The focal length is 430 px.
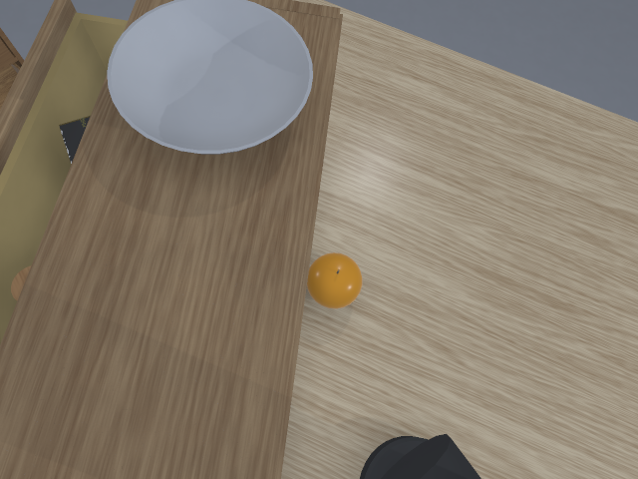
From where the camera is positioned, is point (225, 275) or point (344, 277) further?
point (344, 277)

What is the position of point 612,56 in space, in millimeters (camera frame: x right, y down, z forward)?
(1401, -873, 2045)

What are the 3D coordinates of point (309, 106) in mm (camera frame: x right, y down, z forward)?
(-9, -126, 404)

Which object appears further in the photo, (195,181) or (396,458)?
(396,458)

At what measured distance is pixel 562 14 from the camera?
2123 mm

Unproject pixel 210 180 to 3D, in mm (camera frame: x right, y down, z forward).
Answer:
(-93, -51, 367)

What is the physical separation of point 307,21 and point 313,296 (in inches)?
12.75

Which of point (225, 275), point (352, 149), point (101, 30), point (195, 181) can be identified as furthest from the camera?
point (352, 149)

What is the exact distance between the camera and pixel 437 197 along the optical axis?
2.232 feet

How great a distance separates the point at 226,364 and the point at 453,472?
23.2 centimetres

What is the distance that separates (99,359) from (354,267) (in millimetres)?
328

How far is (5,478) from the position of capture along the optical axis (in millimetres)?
275

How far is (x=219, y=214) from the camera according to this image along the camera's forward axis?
356 mm

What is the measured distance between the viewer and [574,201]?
2.296ft

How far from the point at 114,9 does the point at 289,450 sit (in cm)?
205.2

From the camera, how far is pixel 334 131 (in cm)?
71.0

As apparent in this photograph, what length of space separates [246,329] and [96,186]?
17.5cm

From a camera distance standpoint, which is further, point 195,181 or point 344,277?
point 344,277

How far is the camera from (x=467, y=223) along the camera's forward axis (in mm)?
668

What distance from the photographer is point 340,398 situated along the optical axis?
556 mm

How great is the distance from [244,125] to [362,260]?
12.10 inches

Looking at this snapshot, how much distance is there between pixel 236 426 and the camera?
0.298 m

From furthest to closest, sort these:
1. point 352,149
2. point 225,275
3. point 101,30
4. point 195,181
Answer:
point 352,149 > point 101,30 > point 195,181 > point 225,275
